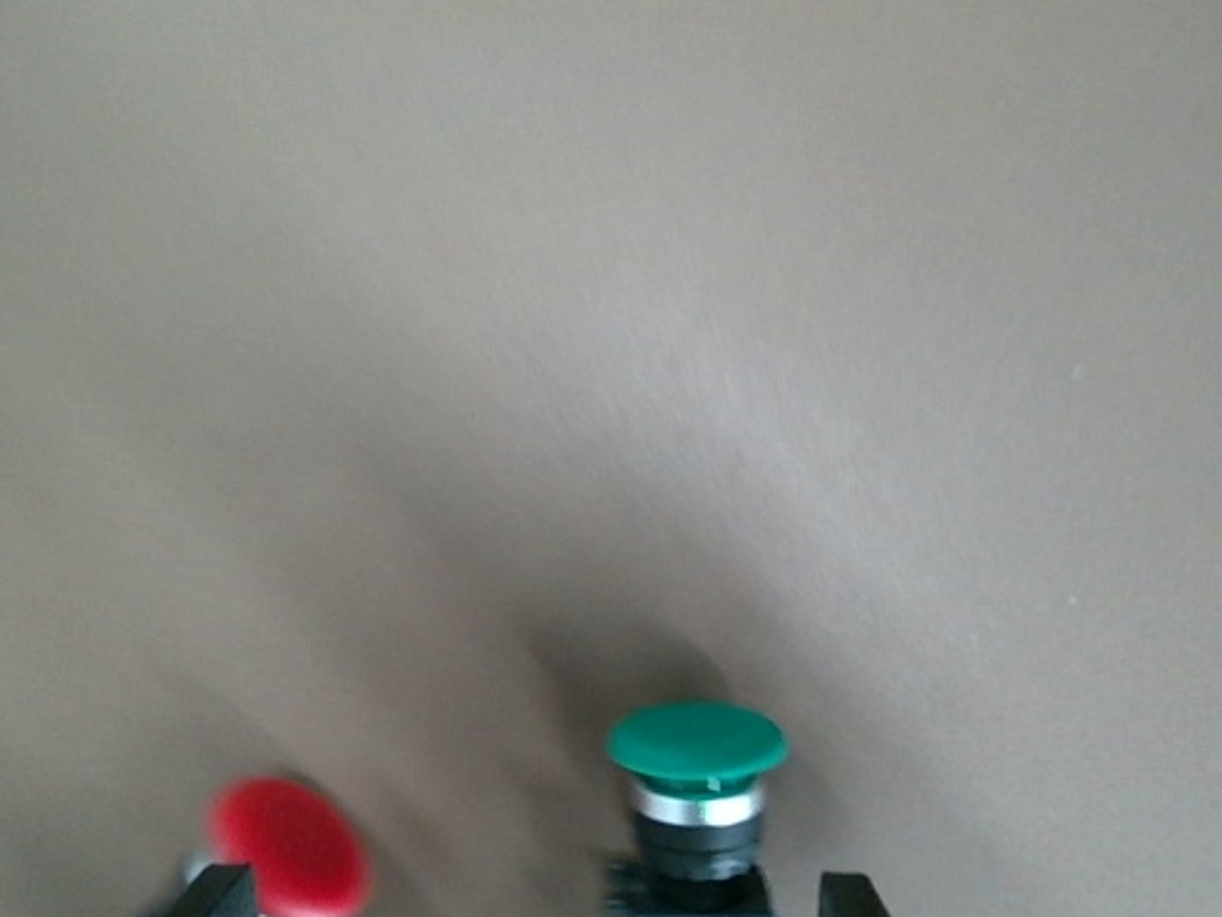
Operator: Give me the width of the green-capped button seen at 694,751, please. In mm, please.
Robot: Approximately 20 mm.
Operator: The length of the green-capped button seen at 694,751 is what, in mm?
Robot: Approximately 36 mm.
